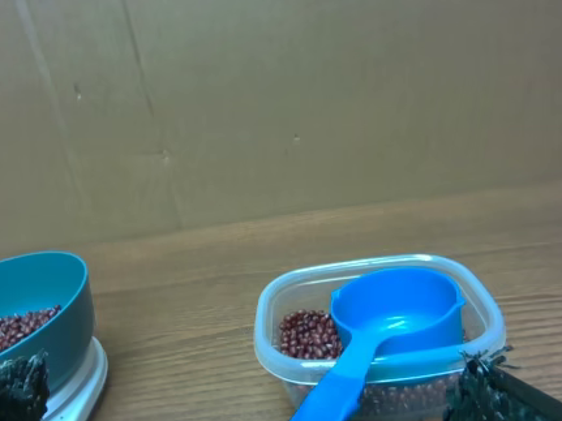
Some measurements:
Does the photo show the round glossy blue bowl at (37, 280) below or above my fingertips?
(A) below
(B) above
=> B
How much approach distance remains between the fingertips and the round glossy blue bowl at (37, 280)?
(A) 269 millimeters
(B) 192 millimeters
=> A
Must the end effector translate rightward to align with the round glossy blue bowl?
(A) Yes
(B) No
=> B
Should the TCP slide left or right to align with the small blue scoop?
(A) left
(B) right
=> B
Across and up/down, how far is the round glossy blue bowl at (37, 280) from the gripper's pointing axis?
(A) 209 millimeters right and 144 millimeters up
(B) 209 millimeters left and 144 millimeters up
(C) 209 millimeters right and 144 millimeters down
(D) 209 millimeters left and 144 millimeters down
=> D
